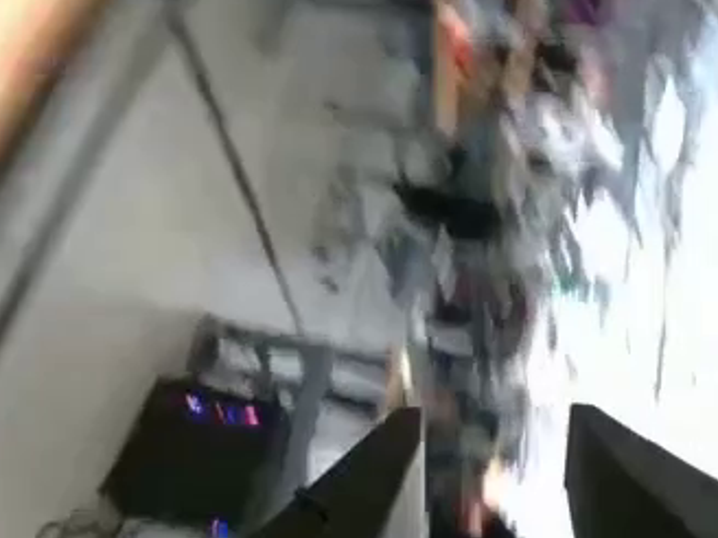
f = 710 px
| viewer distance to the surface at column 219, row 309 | 2.982 m. |
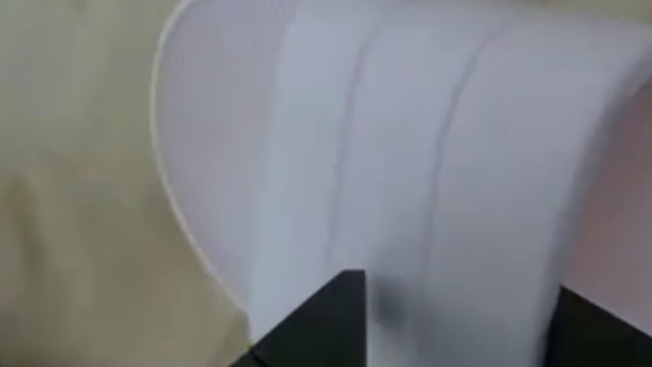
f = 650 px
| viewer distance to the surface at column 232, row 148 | 0.180 m. |
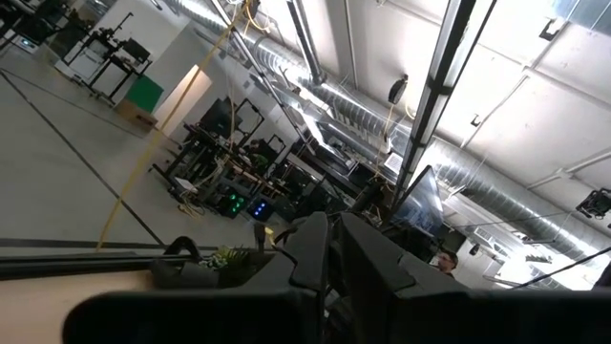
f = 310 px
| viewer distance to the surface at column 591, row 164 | 2.673 m. |
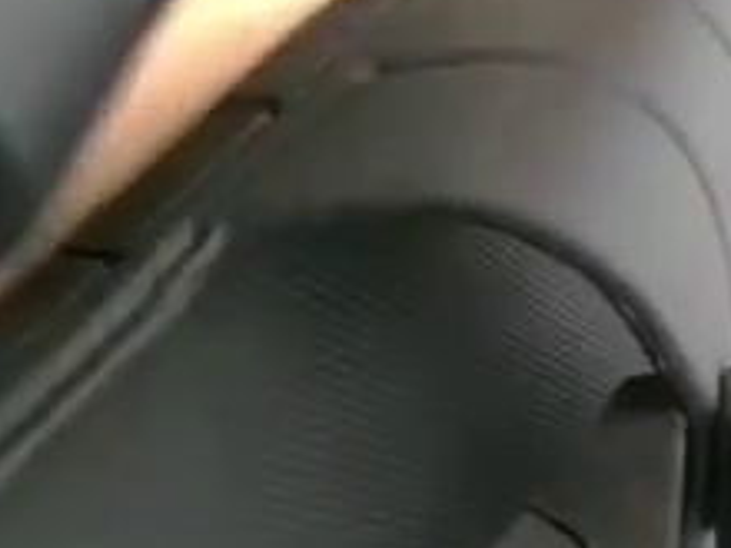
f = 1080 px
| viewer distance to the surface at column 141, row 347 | 0.122 m. |
